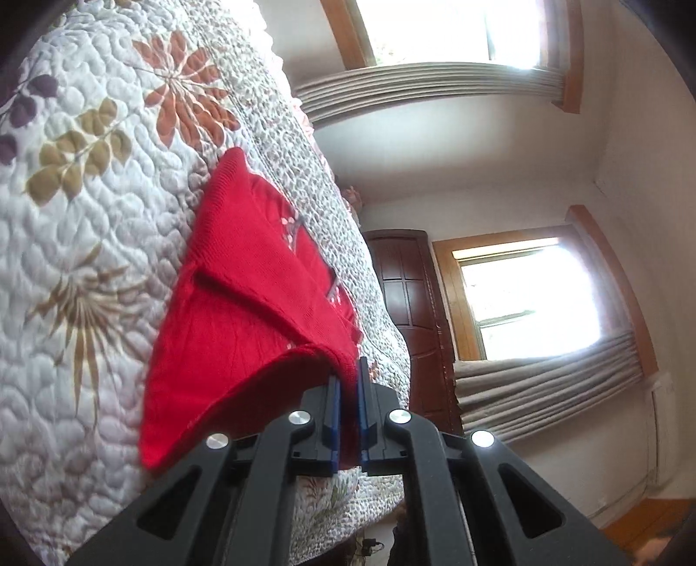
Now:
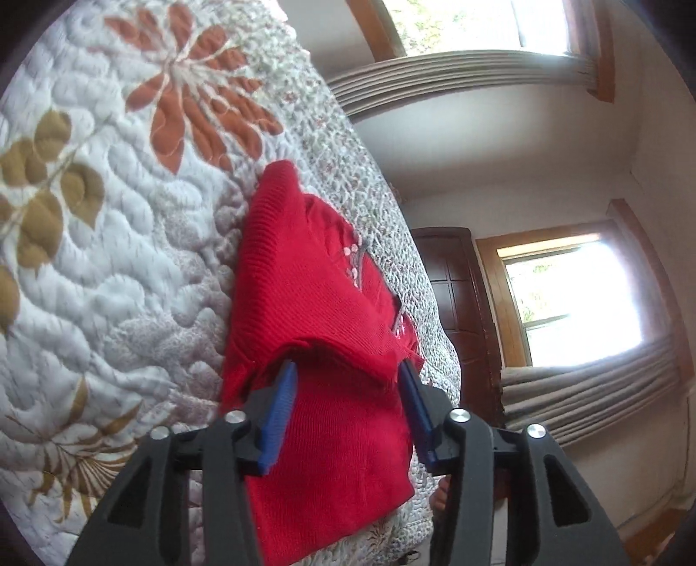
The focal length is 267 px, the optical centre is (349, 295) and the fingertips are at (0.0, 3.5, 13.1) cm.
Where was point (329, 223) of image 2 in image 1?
[270, 197]
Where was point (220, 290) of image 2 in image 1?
[185, 222]
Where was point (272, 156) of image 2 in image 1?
[230, 145]
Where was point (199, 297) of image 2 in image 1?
[173, 221]
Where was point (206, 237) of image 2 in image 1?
[182, 188]
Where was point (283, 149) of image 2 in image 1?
[239, 141]
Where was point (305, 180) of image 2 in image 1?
[254, 164]
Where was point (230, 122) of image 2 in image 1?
[203, 120]
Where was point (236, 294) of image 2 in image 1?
[195, 228]
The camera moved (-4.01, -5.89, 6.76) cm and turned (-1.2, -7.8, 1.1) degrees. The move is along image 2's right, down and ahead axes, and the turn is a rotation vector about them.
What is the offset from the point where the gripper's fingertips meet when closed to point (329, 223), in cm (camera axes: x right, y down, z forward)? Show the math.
Match in image 1: (270, 197)
Lens distortion: too large to triangulate
Estimated depth: about 25.6 cm
Right of the camera: about -1.9 cm
Down from the camera: about -7.2 cm
From the fingertips = (right, down, depth) - fingertips = (-1.9, -7.2, 25.6) - (0.0, 3.5, 13.1) = (-1.9, -10.7, 12.5) cm
Between the fingers? no
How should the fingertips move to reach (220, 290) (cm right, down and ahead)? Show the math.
Match in image 1: (185, 222)
Lens distortion: too large to triangulate
Estimated depth: about 12.9 cm
Right of the camera: about -6.8 cm
Down from the camera: about -0.3 cm
From the fingertips = (right, down, depth) - fingertips = (-6.8, -0.3, 12.9) - (0.0, 3.5, 13.1) = (-6.8, -3.8, -0.2) cm
Between the fingers? no
